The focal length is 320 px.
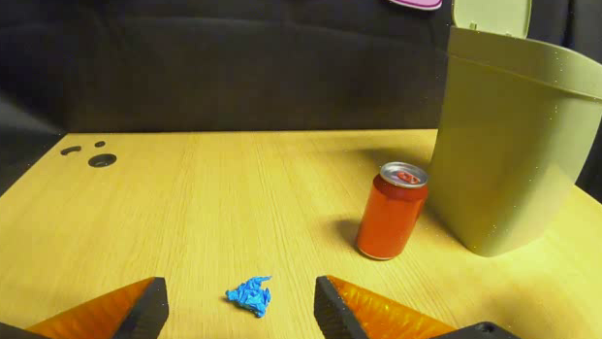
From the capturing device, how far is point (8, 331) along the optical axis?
54 millimetres

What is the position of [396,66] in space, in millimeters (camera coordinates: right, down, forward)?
(206, -233, 593)

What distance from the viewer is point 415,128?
0.725 m

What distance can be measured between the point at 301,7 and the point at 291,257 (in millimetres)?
442

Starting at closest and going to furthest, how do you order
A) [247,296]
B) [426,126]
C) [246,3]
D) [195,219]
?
[247,296], [195,219], [246,3], [426,126]

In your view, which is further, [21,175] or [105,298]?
[21,175]

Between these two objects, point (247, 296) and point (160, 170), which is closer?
point (247, 296)

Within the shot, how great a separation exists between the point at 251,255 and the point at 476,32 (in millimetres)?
401

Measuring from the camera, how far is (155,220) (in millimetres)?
362

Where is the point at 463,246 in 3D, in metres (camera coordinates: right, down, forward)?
(0.230, 0.121, 0.379)

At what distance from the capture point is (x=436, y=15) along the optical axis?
0.528m

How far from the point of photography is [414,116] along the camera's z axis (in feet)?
2.297

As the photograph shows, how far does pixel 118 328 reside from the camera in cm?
8.7

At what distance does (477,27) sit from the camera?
36.4cm

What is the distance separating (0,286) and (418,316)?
1.223ft

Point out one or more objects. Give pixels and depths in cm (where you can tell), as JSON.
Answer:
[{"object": "wooden bench", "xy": [194, 205], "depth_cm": 40.6}, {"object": "red pop can", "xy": [391, 211], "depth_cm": 32.1}, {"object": "small blue crumpled paper", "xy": [250, 295], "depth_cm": 27.4}, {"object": "pale green garbage bin", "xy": [515, 155]}]

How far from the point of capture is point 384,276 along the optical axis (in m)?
0.326

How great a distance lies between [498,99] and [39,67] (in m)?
0.721
